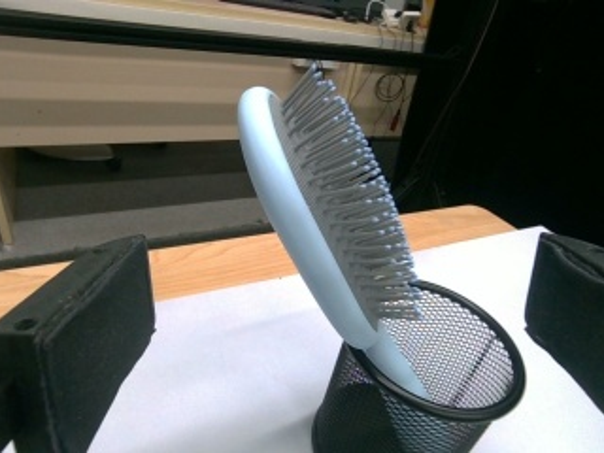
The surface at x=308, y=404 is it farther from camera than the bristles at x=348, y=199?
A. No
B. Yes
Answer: B
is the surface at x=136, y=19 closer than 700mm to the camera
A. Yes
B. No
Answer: B
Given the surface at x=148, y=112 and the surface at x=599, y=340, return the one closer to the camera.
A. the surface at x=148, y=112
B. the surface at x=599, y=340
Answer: B
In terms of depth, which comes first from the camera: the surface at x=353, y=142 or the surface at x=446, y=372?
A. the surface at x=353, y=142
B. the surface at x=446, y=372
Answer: A
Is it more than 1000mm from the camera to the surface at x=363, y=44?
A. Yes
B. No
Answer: A
